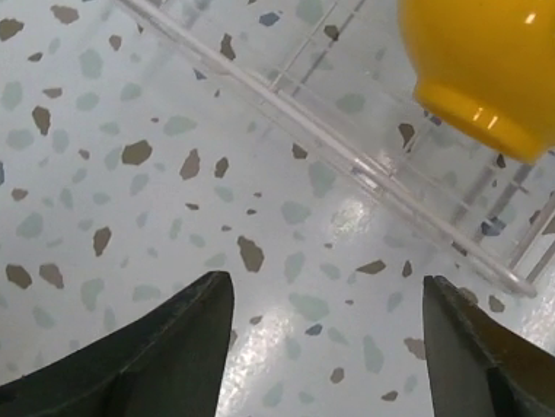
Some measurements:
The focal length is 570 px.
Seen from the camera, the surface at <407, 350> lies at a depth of 35 centimetres.
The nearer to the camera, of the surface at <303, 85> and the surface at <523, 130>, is the surface at <523, 130>.
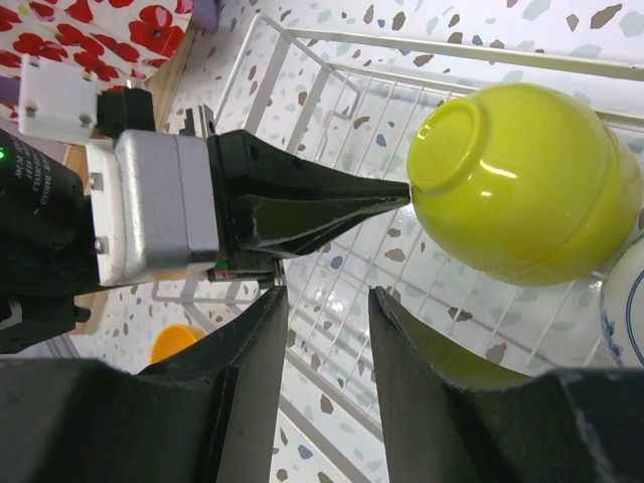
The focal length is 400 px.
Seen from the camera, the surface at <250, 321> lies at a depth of 11 centimetres.
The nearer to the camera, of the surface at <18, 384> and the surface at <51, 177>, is the surface at <18, 384>.
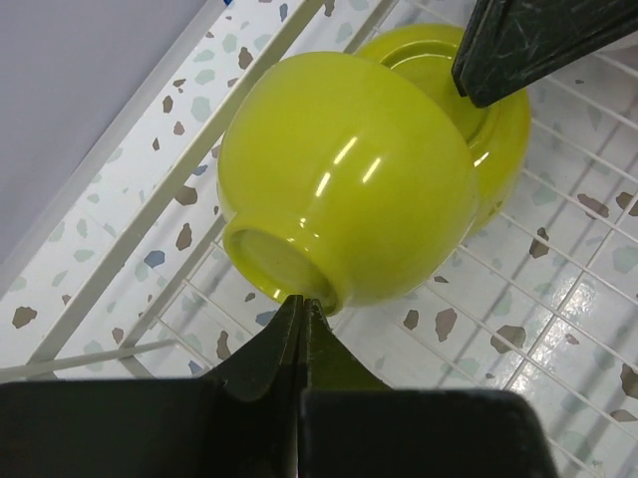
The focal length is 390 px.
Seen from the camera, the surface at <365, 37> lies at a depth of 28 centimetres.
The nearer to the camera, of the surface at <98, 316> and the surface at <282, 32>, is the surface at <282, 32>.
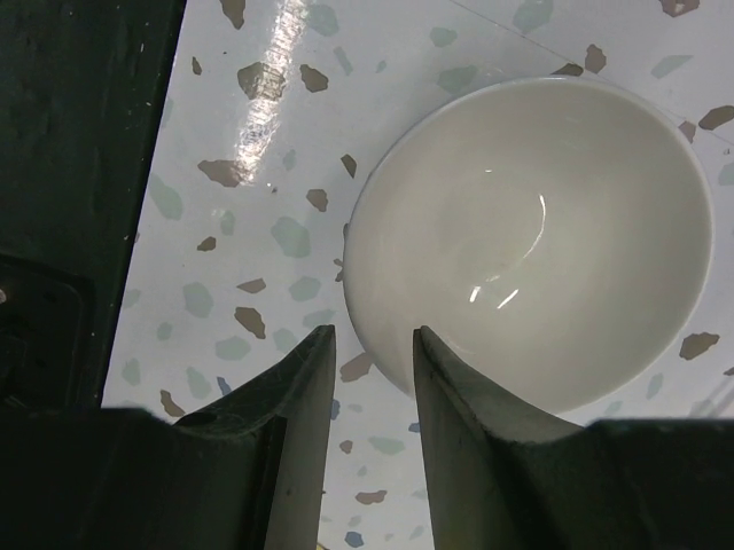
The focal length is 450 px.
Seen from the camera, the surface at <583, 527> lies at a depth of 4 centimetres.
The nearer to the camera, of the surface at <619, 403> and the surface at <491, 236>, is the surface at <491, 236>.
